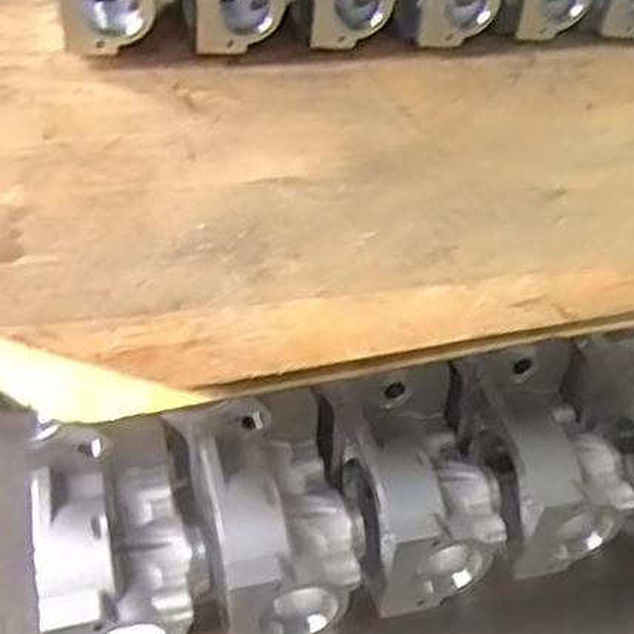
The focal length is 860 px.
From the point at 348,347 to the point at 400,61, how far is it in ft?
1.951

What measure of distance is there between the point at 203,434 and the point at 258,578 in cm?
16.7

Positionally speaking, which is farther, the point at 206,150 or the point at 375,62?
the point at 375,62

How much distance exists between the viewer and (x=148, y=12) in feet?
3.582

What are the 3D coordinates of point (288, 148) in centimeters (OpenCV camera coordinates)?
(-3.3, -19.5, 99.5)

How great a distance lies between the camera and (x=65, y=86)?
109.0 centimetres

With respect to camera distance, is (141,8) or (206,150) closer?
(206,150)

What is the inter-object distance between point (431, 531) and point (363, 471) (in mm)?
112

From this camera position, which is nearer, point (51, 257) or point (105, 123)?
point (51, 257)

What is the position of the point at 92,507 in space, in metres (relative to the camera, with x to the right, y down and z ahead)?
(-0.213, 0.181, 0.834)

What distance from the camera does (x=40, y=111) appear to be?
1.034m

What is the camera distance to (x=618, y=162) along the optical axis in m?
1.006

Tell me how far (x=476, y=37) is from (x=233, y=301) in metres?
0.667

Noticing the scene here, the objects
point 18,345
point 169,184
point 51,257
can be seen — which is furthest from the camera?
point 169,184

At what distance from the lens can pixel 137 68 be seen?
1108mm

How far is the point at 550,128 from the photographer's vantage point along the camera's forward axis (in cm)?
105.4

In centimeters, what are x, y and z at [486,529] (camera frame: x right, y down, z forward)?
(17.3, 21.6, 87.7)

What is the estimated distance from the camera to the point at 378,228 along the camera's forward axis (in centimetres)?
88.5

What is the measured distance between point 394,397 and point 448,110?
40.2cm

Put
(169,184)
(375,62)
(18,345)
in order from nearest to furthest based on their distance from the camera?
(18,345) < (169,184) < (375,62)

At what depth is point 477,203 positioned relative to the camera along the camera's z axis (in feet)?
3.018

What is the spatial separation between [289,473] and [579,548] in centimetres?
32.8

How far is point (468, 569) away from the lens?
0.896 m
